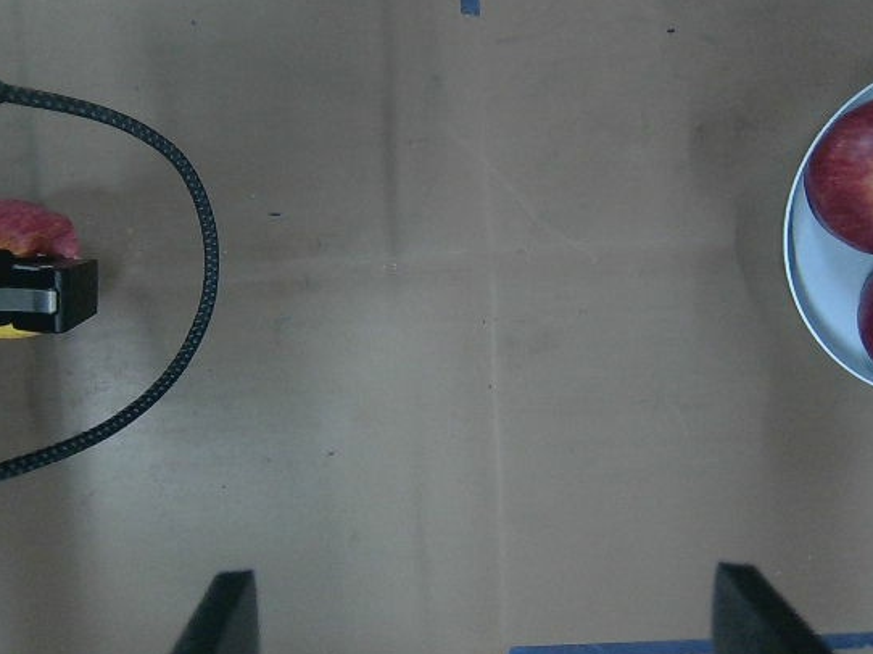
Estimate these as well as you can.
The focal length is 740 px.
**Question:** How far is the fingertip position from the plate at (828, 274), in inches?
**Answer:** 13.0 inches

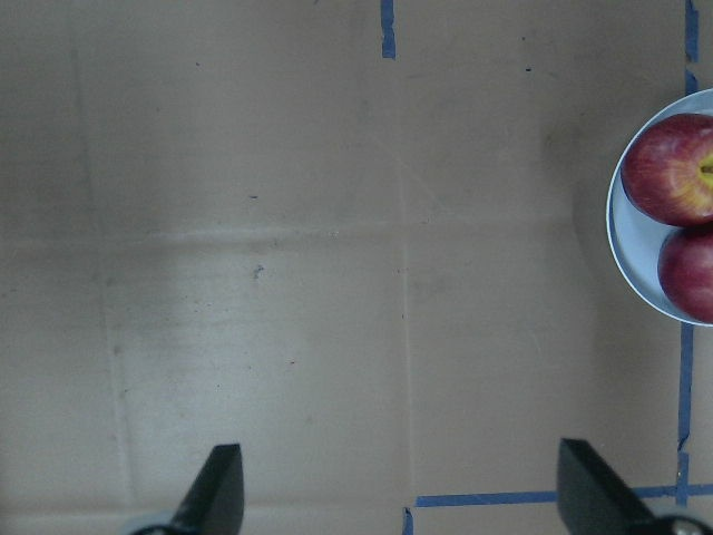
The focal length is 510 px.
**Question:** How far is the fingertip position from the plate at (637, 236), in inches?
**Answer:** 13.0 inches

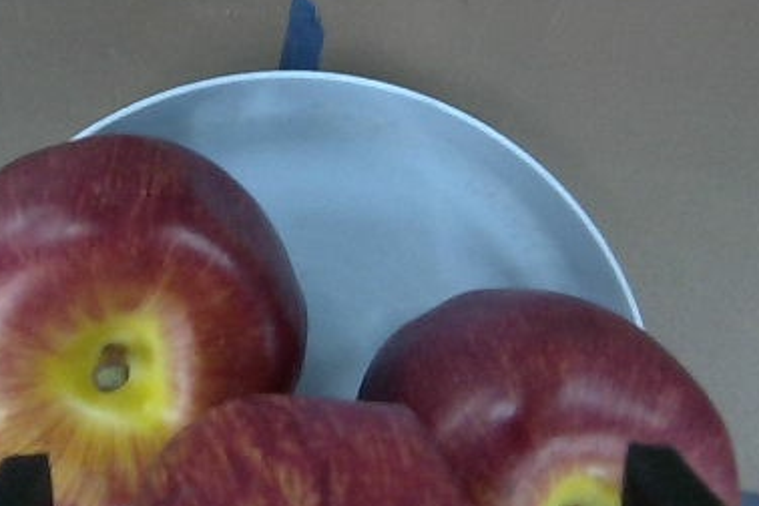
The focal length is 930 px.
**Question:** How far is the fingertip position from the plate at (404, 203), in inches?
**Answer:** 3.5 inches

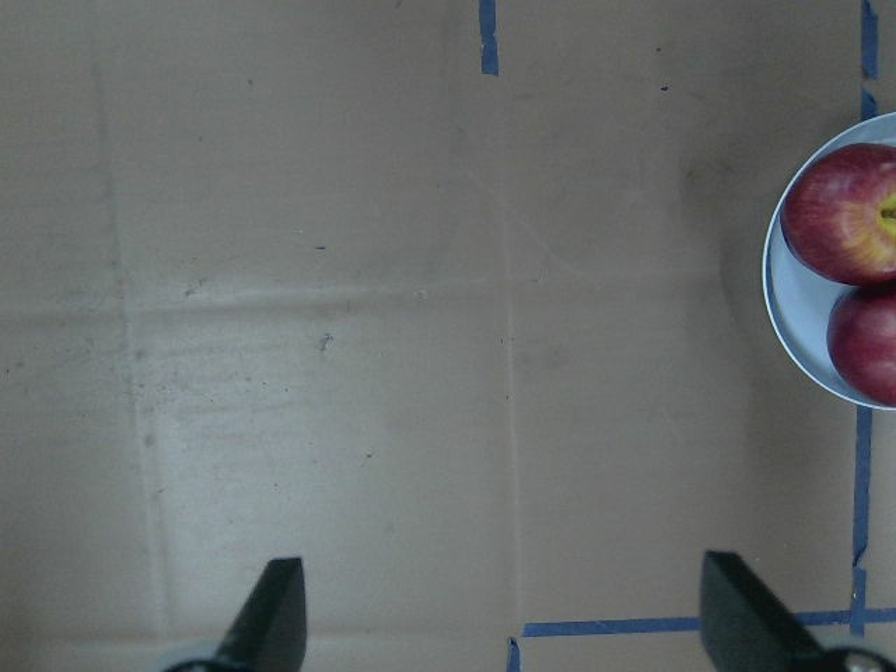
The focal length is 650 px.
**Question:** How far is the fingertip position from the plate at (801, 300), in inches?
**Answer:** 13.0 inches

